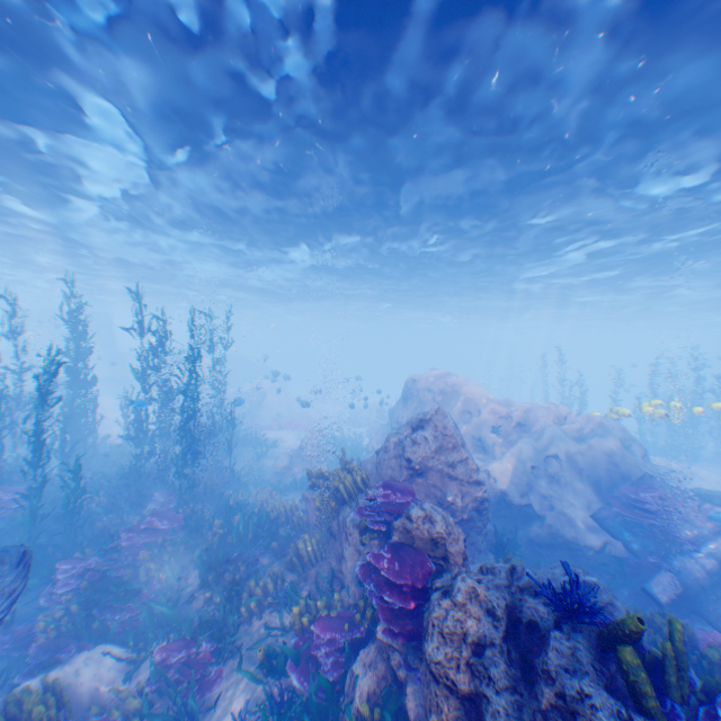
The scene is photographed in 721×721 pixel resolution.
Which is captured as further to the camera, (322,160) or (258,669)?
(322,160)

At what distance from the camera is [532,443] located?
13.7 metres

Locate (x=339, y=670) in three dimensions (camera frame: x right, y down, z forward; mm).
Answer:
(-331, 4923, 5719)

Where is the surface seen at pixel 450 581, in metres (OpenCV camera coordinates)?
(1.19, 2.95, 4.81)

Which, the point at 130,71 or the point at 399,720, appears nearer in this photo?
the point at 399,720

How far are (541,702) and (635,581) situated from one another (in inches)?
369

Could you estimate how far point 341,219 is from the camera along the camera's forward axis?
1709 cm

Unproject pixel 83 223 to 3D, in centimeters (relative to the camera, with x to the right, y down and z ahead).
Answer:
(-1449, -717, 1889)

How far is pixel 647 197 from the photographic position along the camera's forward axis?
13977 millimetres

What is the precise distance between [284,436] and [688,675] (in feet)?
78.0

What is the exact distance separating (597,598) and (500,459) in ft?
26.1

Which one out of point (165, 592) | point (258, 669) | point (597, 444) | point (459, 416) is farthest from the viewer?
point (459, 416)

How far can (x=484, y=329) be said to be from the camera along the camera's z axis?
204 ft

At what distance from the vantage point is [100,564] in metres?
9.03

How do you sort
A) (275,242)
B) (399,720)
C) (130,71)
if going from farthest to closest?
1. (275,242)
2. (130,71)
3. (399,720)

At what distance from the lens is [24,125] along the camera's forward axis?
10922 mm

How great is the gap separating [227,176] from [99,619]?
13861 millimetres

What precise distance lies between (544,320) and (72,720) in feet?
175

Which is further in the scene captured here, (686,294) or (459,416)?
(686,294)

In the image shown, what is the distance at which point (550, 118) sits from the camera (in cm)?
981

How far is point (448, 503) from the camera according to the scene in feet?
29.4

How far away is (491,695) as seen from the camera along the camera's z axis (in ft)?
11.6

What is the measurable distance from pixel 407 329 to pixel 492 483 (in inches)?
2187
